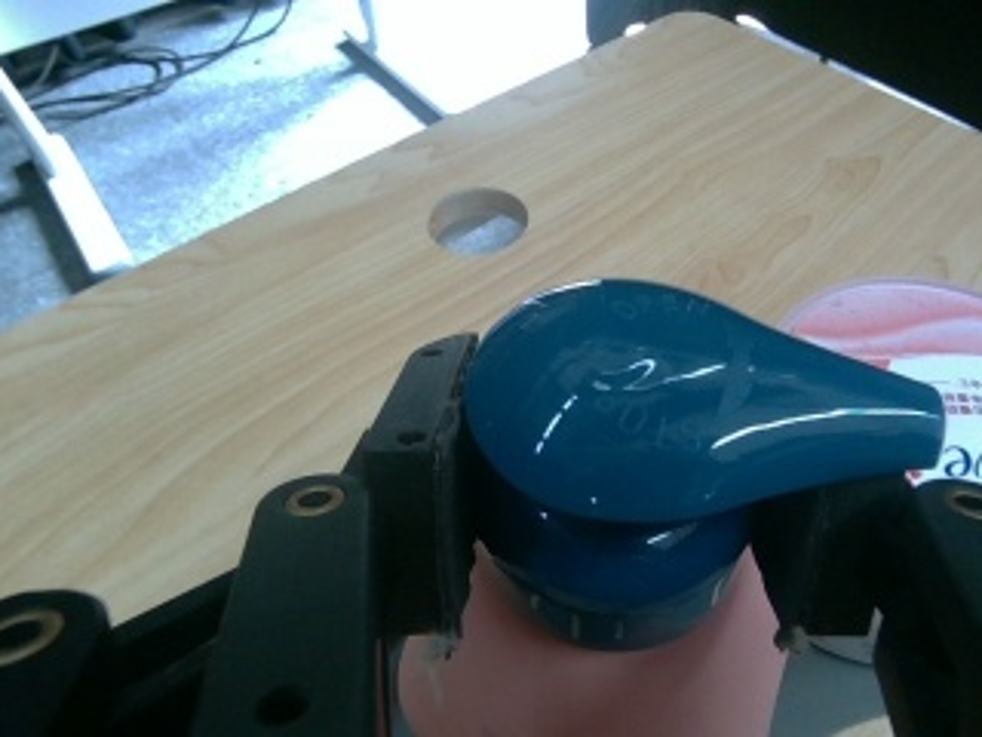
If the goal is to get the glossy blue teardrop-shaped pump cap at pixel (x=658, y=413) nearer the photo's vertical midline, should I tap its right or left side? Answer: Right.
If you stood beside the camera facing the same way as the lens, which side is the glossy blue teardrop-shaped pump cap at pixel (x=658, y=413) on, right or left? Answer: Right.
